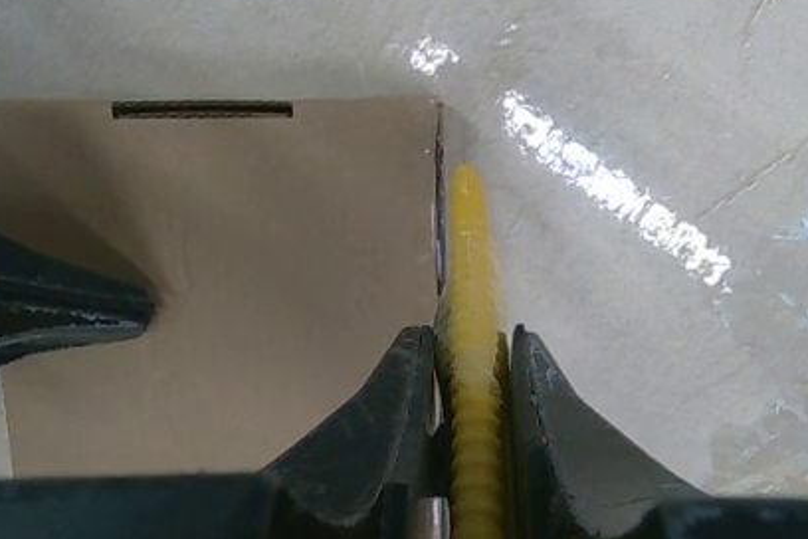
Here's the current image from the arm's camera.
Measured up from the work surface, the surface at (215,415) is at thirty-three millimetres.
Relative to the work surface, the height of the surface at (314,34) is zero millimetres.
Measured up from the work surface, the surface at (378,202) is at thirty-four millimetres.
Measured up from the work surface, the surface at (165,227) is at thirty-three millimetres.
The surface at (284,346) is thirty-three millimetres above the work surface.
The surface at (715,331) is zero millimetres above the work surface.
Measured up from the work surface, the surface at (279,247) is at thirty-three millimetres.
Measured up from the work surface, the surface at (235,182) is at thirty-three millimetres.
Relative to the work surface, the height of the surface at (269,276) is thirty-three millimetres.
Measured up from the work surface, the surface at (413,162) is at thirty-four millimetres.
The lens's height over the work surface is two hundred fifty-four millimetres.
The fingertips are one hundred eleven millimetres off the work surface.
